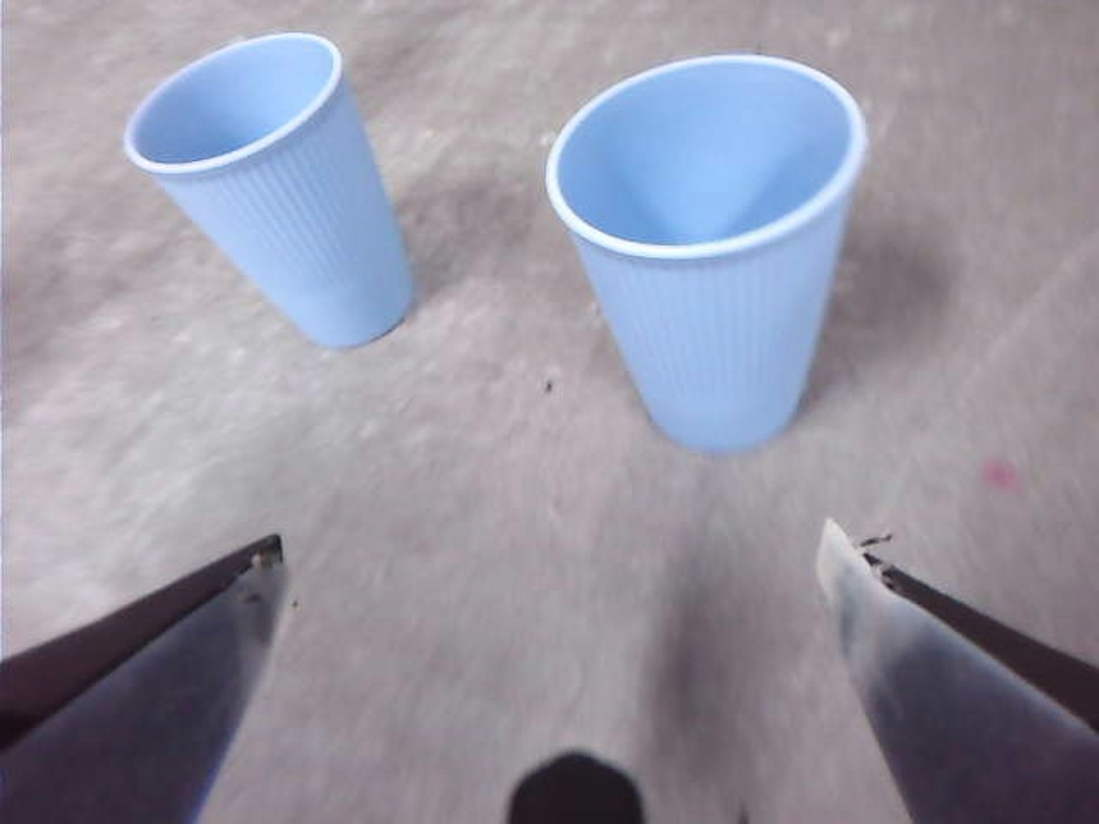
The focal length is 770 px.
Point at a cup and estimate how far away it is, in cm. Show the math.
Pixel: (303, 215)
Edge pixels: (226, 255), (361, 123)
Apparent size = sqrt((361 - 226)^2 + (255 - 123)^2) = 189 px
Real size: about 7.3 cm
Depth = focal length * real size / apparent size = 770 * 7.3 / 189 = 29.7 cm
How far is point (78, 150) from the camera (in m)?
0.512
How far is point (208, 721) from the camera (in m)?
0.104
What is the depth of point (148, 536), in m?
0.305
